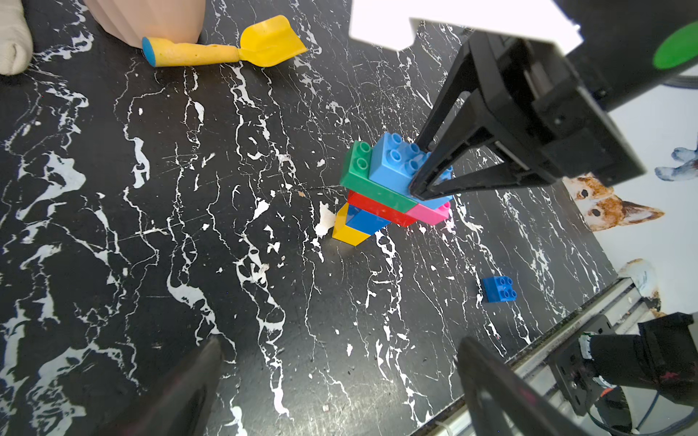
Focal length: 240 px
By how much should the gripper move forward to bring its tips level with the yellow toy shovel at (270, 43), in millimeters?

Approx. 350 mm.

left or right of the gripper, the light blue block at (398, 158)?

Right.

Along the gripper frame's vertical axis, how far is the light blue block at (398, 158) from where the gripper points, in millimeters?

42 mm up.

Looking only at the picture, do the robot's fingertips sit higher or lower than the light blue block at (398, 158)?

Lower.

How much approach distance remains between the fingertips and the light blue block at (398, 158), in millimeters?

Approx. 109 mm.

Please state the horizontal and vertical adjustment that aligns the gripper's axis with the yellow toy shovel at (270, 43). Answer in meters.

0.101 m left and 0.133 m up.

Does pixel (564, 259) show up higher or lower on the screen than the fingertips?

Higher.

